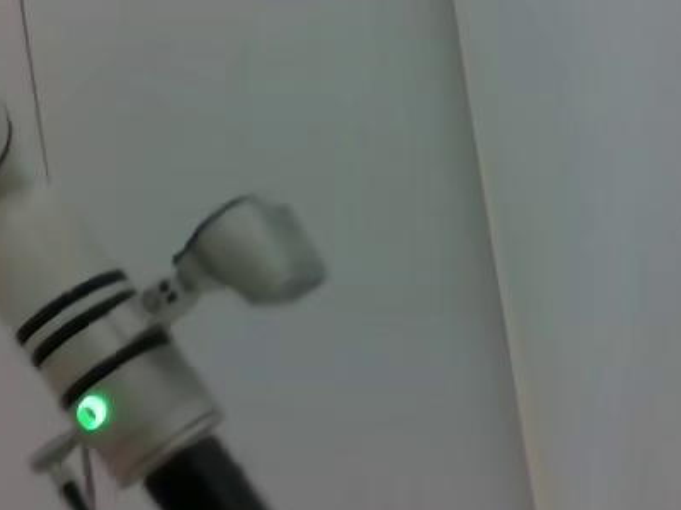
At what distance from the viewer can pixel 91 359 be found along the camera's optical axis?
483 mm

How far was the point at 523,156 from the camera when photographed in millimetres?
967

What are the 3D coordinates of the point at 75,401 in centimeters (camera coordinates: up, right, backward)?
(-6.8, -12.3, -48.4)

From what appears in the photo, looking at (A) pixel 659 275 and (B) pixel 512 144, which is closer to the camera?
(A) pixel 659 275

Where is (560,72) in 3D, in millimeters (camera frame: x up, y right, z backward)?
(161, 194, -909)

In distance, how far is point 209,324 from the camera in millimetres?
895

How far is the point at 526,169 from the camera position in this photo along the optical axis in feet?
3.16

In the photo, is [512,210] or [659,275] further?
[512,210]

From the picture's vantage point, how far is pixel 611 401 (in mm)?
863

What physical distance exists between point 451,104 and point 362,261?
0.628 ft

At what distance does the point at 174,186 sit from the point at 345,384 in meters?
0.23

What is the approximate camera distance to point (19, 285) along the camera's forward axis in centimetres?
49.2

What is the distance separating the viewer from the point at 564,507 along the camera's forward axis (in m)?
0.94

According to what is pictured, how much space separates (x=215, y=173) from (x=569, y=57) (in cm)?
32.7

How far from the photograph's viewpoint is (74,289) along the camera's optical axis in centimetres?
49.2

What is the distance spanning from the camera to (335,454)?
916 mm

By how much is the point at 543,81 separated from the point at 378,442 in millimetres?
359

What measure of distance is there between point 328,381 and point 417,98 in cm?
29.4

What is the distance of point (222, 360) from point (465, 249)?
266 millimetres

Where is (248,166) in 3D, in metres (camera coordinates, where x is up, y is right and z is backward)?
(0.081, -0.084, -0.936)
